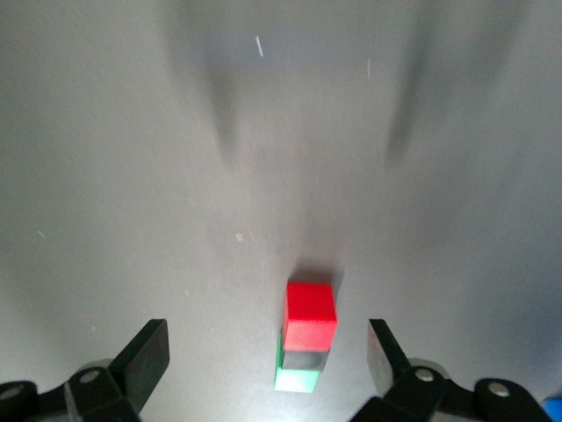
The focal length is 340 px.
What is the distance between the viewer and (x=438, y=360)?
32.6 cm

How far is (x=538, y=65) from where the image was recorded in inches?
6.37

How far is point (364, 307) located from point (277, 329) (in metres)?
0.080

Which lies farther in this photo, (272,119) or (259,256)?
(259,256)

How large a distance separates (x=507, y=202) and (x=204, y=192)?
0.190 metres

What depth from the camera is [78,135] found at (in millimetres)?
191

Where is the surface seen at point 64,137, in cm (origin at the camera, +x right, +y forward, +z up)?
(-12.4, 19.1, 4.2)

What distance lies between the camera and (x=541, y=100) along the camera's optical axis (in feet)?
0.564

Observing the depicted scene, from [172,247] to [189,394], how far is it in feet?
0.742

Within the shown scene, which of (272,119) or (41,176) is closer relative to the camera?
(272,119)

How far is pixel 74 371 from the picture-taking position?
1.172ft

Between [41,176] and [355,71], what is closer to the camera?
[355,71]

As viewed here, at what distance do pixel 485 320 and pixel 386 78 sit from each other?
229 millimetres

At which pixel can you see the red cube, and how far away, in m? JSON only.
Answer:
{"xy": [311, 313], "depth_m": 0.239}

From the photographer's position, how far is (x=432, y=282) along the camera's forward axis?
0.259m

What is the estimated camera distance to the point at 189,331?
1.003 ft

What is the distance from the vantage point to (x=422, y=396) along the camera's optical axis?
3.71 inches

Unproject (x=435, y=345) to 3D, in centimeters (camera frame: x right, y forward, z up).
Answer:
(14.1, 31.1, -12.3)
